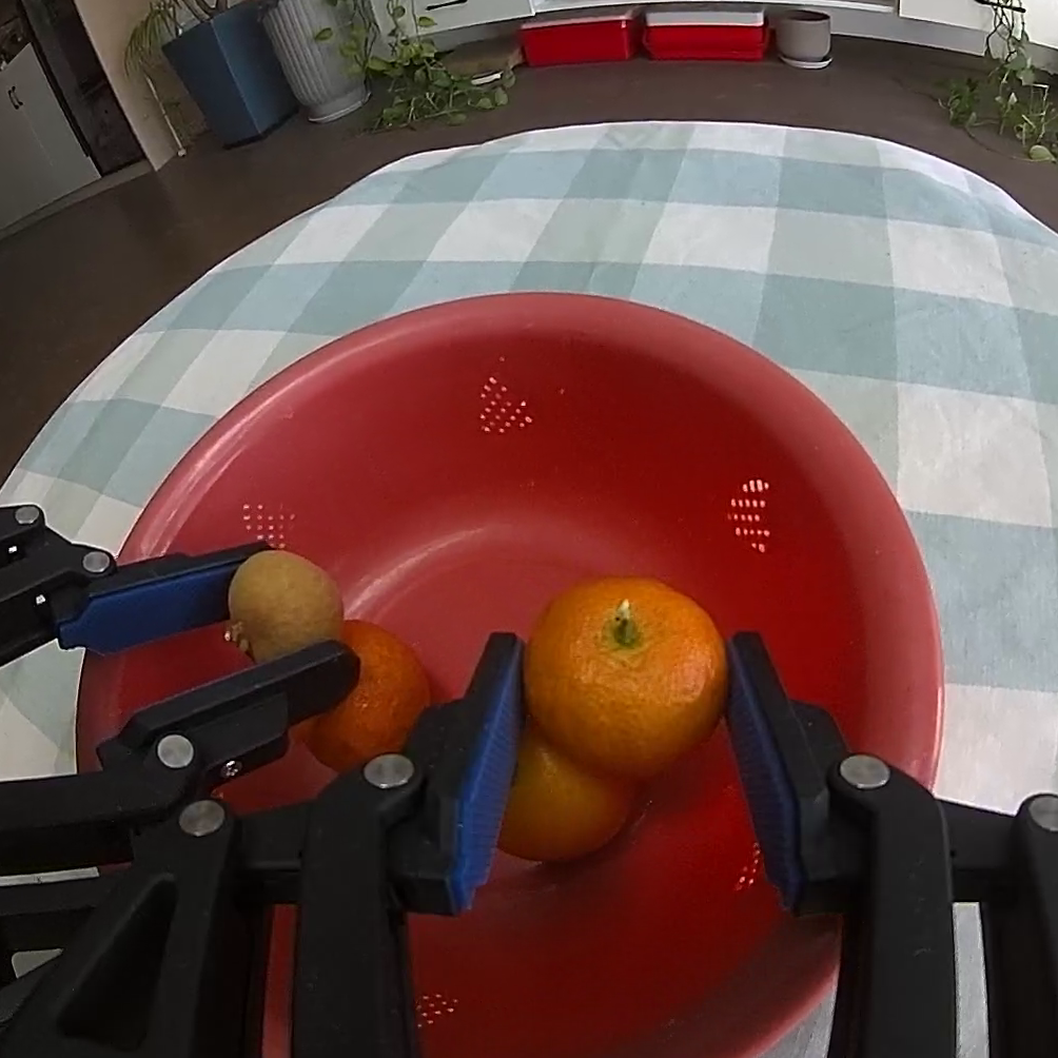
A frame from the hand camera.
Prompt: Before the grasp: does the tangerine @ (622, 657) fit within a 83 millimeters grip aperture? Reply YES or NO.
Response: YES

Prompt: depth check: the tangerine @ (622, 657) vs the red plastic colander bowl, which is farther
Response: the red plastic colander bowl

